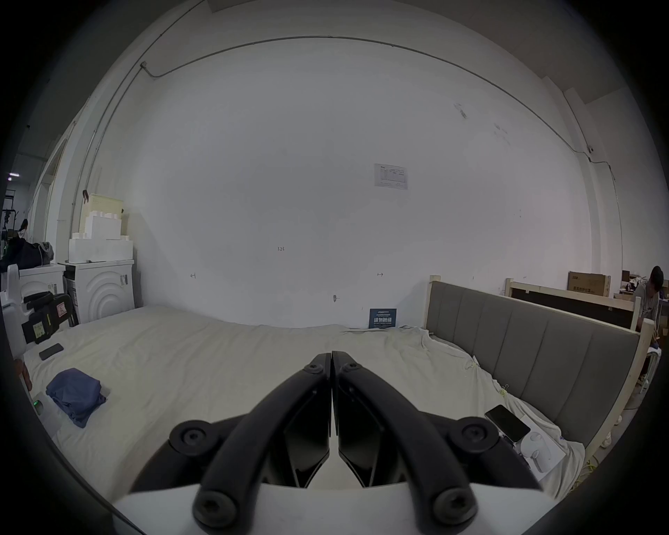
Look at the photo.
- z offset the spot at pixel column 339, row 206 from the spot at pixel column 438, row 355: 430mm
- the spot at pixel column 450, row 162 depth: 1175mm
- Euclidean distance the spot at pixel column 435, row 215 to the spot at pixel column 236, row 131: 1521mm
- straight-line distance the spot at pixel column 273, row 187 to the spot at pixel column 438, row 355: 1280mm
- the spot at pixel column 189, row 215 observed depth: 1115mm
- the spot at pixel column 236, row 131 camera depth: 1090mm
